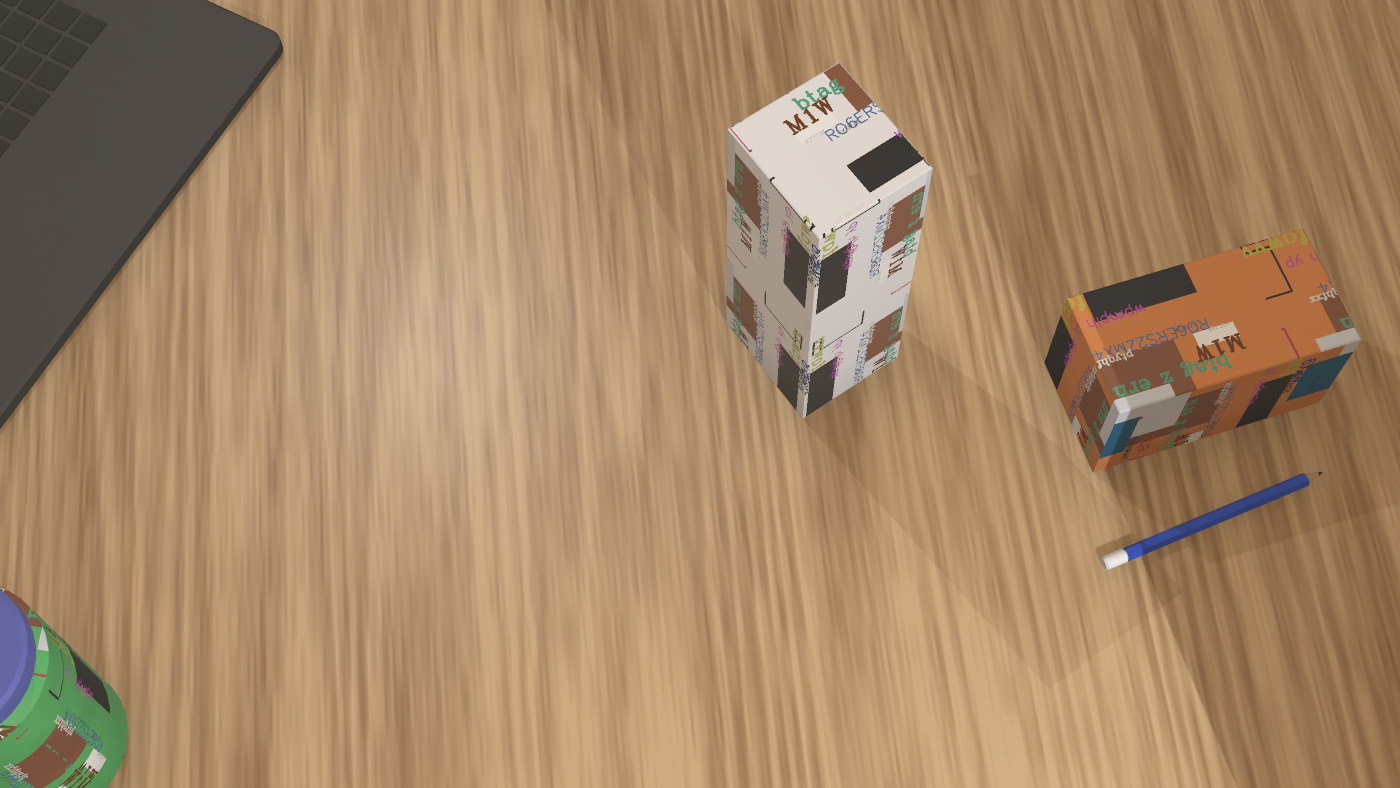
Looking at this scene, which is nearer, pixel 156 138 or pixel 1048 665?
pixel 1048 665

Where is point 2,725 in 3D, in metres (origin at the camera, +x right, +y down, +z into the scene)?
(-0.303, 0.144, 0.828)

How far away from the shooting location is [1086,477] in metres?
1.02

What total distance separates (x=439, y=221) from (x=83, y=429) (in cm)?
22.6

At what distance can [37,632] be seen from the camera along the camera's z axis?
0.85 meters

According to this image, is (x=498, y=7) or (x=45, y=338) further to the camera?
(x=498, y=7)

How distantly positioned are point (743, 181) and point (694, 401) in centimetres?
17.4

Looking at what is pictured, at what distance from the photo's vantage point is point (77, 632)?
3.235ft

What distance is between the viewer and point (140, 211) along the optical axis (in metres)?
1.08

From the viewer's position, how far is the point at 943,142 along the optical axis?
110.6 cm

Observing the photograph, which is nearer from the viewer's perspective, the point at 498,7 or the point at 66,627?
the point at 66,627

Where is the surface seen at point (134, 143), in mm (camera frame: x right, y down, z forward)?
(-325, -144, 1098)

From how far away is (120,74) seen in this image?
1118 millimetres

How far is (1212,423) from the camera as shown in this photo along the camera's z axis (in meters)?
1.01

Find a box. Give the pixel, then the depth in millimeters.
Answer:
(1199, 349), 962 millimeters

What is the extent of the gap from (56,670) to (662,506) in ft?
1.04

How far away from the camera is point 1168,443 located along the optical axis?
1014 millimetres

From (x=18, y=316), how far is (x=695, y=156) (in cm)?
38.8
